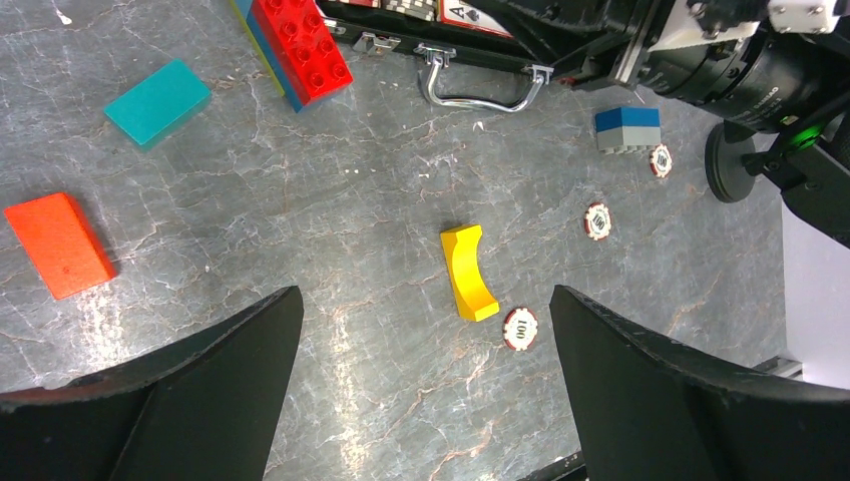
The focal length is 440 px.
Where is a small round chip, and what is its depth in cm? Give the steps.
Location: (520, 321)
Edge pixels: (520, 308), (520, 350)
Size in pixels = 350 − 308 = 42 px
Actual size ≈ 3.9 cm
Depth = focal length × actual size / size in pixels = 440 × 3.9 / 42 = 40.9 cm
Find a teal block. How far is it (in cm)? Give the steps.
Location: (148, 112)
Edge pixels: (123, 130), (197, 78)
Size in pixels = √((197 − 123)² + (130 − 78)²) = 90 px
Actual size ≈ 4.9 cm
Depth = focal length × actual size / size in pixels = 440 × 4.9 / 90 = 24.0 cm
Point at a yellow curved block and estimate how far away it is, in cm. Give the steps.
Location: (476, 301)
Edge pixels: (460, 228), (480, 320)
Size in pixels = √((480 − 460)² + (320 − 228)²) = 94 px
Actual size ≈ 7.7 cm
Depth = focal length × actual size / size in pixels = 440 × 7.7 / 94 = 36.0 cm
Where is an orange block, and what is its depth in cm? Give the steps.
Location: (48, 220)
Edge pixels: (36, 200), (85, 287)
Size in pixels = √((85 − 36)² + (287 − 200)²) = 100 px
Actual size ≈ 4.9 cm
Depth = focal length × actual size / size in pixels = 440 × 4.9 / 100 = 21.6 cm
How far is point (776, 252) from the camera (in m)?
0.67
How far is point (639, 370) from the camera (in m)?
0.09
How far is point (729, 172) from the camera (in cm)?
57.1
